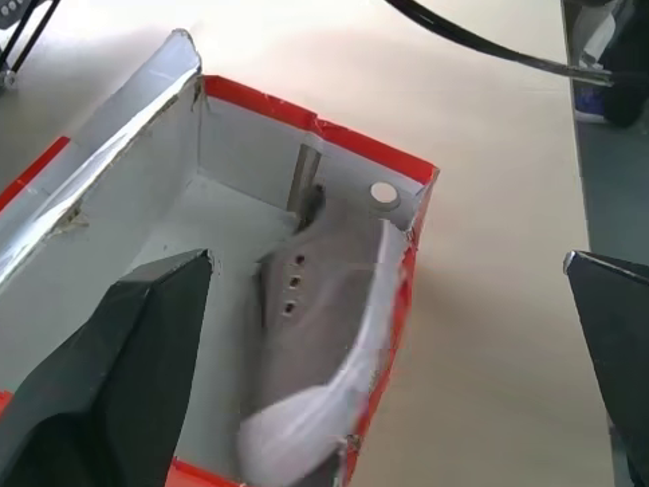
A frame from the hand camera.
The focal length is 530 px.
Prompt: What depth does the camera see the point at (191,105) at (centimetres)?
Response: Roughly 30.0 centimetres from the viewpoint.

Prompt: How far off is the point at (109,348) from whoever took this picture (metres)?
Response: Roughly 0.067 metres from the viewpoint.

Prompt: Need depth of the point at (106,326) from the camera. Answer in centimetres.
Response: Roughly 7.1 centimetres.

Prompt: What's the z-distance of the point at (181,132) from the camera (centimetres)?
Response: Looks like 30.3 centimetres.

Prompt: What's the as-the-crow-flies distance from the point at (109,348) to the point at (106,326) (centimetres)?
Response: The distance is about 0.5 centimetres.

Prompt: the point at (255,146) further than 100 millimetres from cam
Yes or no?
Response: Yes

